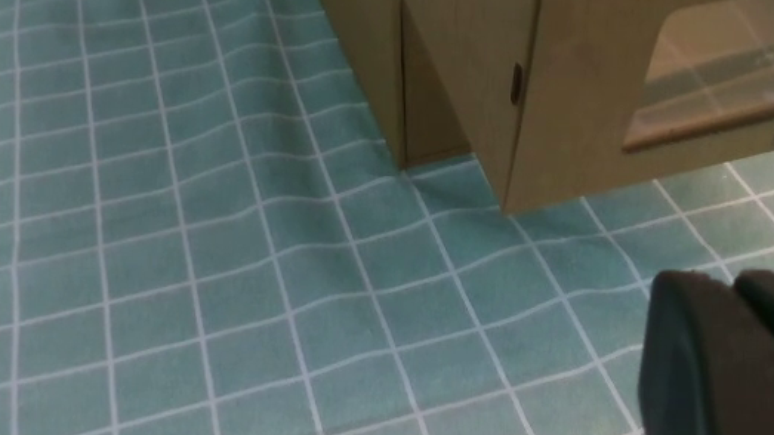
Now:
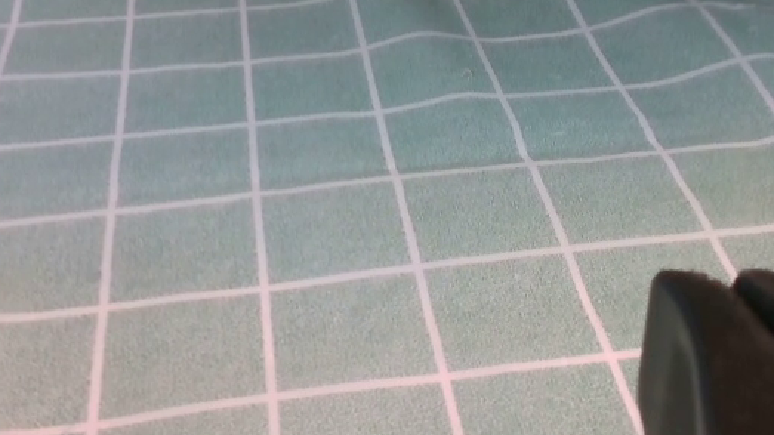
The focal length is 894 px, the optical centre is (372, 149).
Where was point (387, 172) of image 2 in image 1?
out of view
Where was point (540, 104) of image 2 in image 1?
[423, 353]
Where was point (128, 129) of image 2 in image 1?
[120, 419]
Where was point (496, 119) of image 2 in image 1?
[391, 374]
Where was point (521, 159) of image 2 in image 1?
[411, 409]
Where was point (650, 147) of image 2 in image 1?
[502, 385]
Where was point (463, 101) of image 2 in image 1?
[367, 358]
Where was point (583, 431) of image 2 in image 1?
out of view
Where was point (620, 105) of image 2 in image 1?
[480, 346]
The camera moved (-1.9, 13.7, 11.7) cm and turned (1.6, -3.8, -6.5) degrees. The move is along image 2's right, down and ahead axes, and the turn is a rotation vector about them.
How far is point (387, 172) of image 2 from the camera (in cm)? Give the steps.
Match in image 1: out of view, so can't triangulate
Estimated depth ≈ 30.5 cm
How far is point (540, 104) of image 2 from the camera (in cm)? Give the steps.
Match in image 1: (423, 353)
Lens distortion: small
Without the rotation = (423, 353) rotated by (-1.6, 3.8, 6.5) degrees = (458, 388)
Disparity in y = 388 - 104 = 284 px
Pixels from centre = 388 - 149 = 239 px
Depth = (focal length × move down - pixels from centre × move ahead) / disparity = (894 × 13.7 - 239 × 11.7) / 284 = (12247.8 - 2796.3) / 284 = 9451.5 / 284 = 33.3 cm
